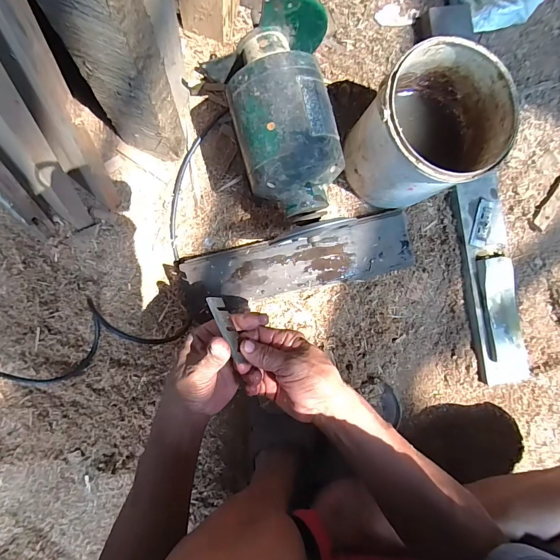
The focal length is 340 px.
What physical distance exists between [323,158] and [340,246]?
0.595ft

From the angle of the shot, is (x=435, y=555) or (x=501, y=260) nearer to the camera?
(x=435, y=555)

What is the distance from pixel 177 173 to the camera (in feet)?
1.873

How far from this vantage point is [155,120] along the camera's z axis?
0.458 m

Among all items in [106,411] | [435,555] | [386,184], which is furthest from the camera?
[106,411]

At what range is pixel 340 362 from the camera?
56.0cm

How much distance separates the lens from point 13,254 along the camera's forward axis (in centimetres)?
55.0

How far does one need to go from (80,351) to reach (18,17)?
45.3cm

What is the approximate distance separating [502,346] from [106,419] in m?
0.668

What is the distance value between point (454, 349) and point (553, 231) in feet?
0.950

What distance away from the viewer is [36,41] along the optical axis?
0.893ft

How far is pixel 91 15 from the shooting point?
32.6 centimetres

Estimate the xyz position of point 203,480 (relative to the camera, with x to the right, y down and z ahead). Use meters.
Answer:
(-0.129, 0.338, 0.569)

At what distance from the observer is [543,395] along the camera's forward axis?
610mm

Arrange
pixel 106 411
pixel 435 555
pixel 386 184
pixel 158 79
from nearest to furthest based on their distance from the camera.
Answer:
1. pixel 435 555
2. pixel 158 79
3. pixel 386 184
4. pixel 106 411

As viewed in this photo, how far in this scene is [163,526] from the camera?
0.348 meters

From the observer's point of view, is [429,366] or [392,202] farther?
[429,366]

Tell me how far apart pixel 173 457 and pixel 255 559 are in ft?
0.523

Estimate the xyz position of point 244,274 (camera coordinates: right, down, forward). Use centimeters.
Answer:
(-5.7, -0.9, 54.1)

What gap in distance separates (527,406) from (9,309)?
2.951 feet

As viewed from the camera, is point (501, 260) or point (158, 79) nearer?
point (158, 79)

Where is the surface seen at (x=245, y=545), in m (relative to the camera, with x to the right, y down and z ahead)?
(-0.026, 0.199, 0.253)

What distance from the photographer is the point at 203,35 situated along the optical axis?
58.3cm
